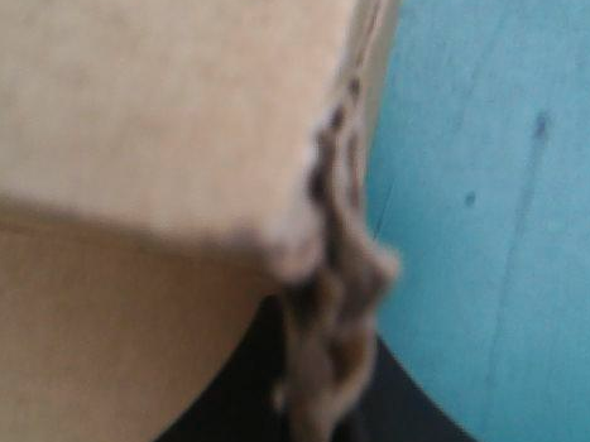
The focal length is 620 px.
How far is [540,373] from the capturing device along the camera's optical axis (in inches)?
9.24

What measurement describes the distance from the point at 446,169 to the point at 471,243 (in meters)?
0.029

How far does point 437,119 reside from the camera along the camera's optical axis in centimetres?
22.6

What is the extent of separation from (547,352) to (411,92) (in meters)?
0.108

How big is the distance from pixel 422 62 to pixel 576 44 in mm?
54

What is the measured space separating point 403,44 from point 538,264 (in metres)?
0.094

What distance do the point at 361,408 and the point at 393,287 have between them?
15.2 centimetres

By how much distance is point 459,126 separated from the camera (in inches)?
8.89

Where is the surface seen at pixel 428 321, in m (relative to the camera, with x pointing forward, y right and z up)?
(0.236, 0.050, -0.037)

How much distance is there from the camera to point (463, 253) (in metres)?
0.232

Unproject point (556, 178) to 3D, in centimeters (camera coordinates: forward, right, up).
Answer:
(22.5, 9.4, 1.5)

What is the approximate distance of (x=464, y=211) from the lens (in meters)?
0.230

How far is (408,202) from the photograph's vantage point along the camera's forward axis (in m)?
0.231

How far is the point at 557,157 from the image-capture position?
0.735 feet

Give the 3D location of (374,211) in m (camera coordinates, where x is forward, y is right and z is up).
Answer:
(0.233, 0.030, 0.004)

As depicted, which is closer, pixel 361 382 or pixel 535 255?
pixel 361 382

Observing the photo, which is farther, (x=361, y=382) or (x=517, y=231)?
(x=517, y=231)

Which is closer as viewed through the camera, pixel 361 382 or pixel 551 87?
pixel 361 382

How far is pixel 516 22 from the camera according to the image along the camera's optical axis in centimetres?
21.9

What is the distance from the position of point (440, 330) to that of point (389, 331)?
19mm

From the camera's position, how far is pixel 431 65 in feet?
0.733
